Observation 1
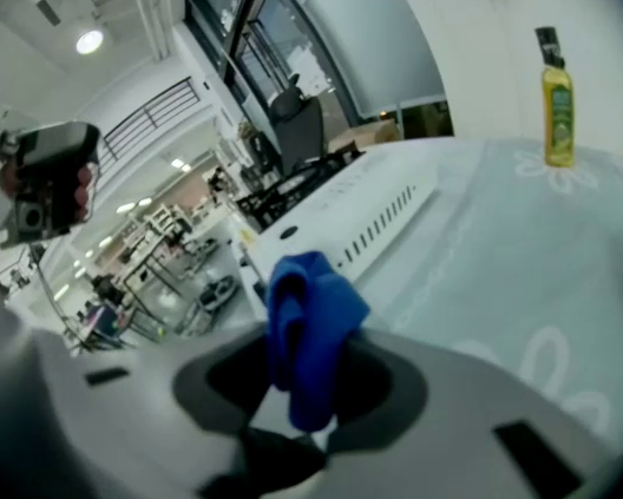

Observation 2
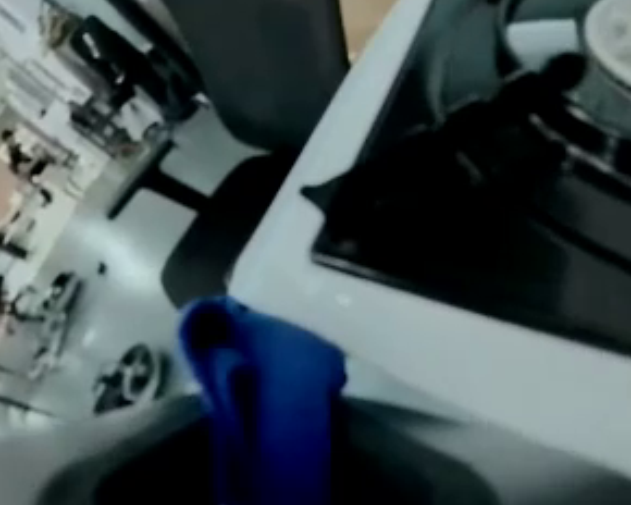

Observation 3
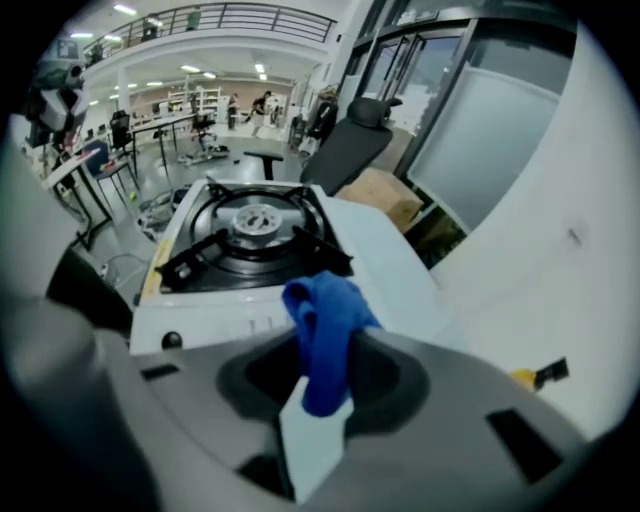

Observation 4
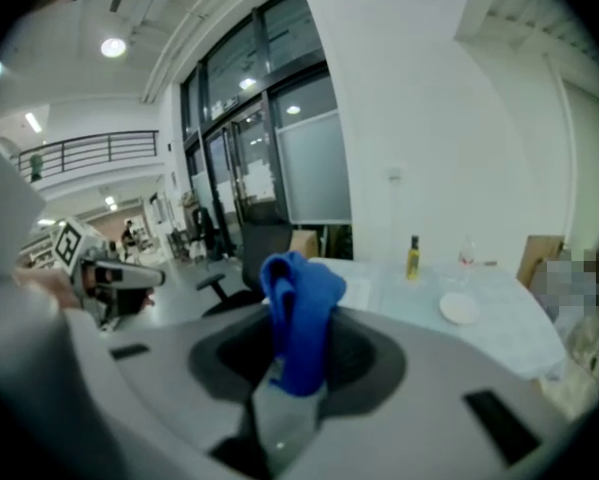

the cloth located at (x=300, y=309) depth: 0.09 m.
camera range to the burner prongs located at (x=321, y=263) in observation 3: 0.18 m.
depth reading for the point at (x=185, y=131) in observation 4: 2.68 m.
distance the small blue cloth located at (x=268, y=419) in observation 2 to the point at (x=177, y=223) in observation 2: 2.02 m.
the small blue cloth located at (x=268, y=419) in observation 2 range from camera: 0.09 m.
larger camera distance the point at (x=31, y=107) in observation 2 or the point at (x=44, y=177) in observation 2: The point at (x=44, y=177) in observation 2.
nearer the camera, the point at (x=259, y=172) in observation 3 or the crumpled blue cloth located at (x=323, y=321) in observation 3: The crumpled blue cloth located at (x=323, y=321) in observation 3.
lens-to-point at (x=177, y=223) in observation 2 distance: 1.90 m.
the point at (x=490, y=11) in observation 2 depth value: 0.12 m.
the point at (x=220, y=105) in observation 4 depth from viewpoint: 1.79 m.
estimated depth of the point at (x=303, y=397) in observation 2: 0.09 m.
